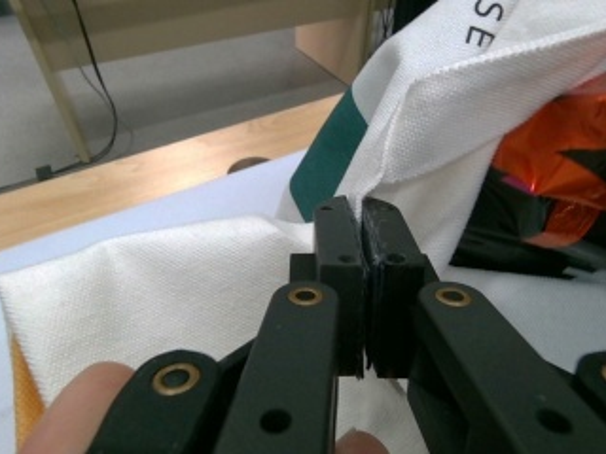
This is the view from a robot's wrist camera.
How far off is the point at [53, 36] from whoever took this picture? approximately 1.2 meters
Is the point at [220, 97] further back in the scene than the point at [82, 42]? Reply YES or NO. YES
Depth to the point at [110, 34], please. approximately 1.2 meters
Between the point at [339, 210] and the point at [245, 190], how far is it? approximately 0.2 meters
How much farther off is the point at [137, 21] than the point at [339, 210]? approximately 1.1 meters
